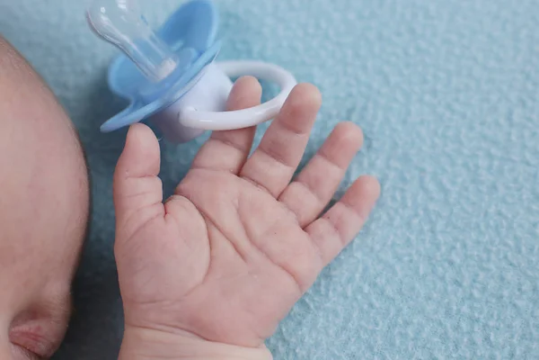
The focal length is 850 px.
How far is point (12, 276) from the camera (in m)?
0.19
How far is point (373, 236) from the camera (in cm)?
23.3
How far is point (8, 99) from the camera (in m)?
0.20
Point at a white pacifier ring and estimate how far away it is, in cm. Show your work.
Pixel: (243, 113)
Opposite edges: (188, 127), (290, 74)
Size in the image = √((290 − 188)² + (127 − 74)²) = 115 px
Physical size ≈ 3.0 cm
Depth = focal length × physical size / size in the image = 850 × 3.0 / 115 = 22.2 cm
